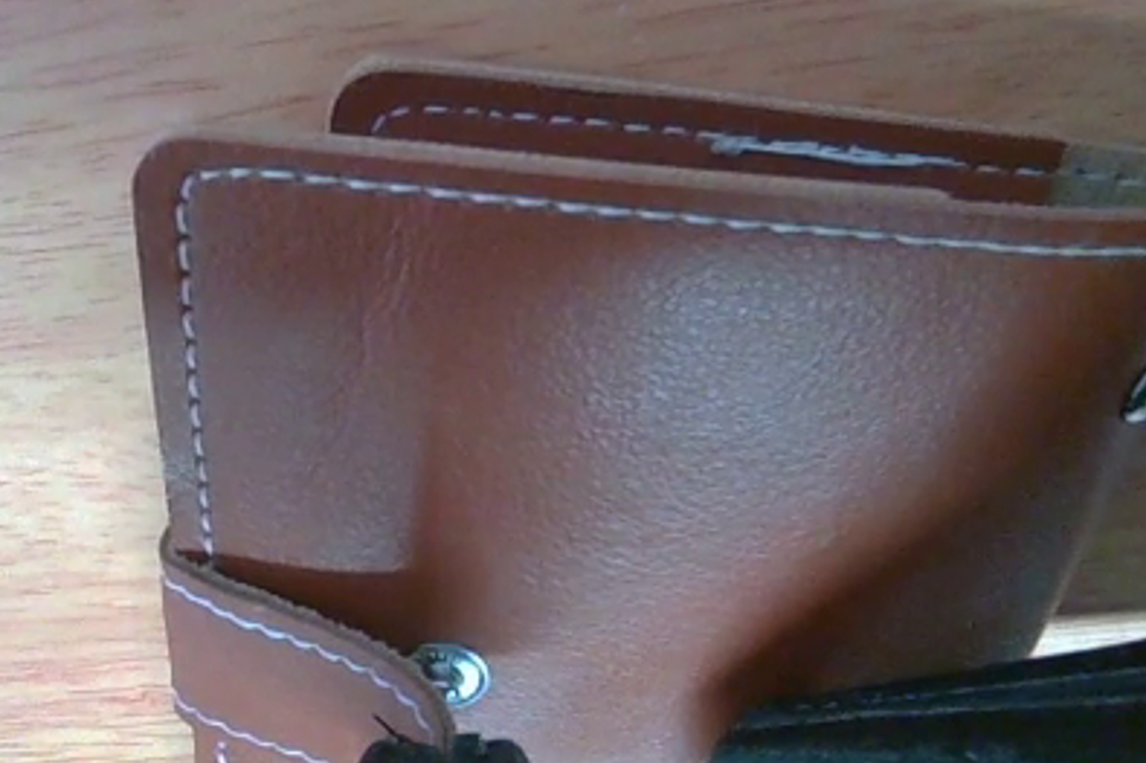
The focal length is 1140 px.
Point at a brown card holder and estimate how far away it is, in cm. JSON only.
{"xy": [686, 407], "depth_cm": 9.1}
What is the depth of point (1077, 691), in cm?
8.5
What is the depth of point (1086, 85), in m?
0.087
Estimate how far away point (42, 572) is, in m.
0.128
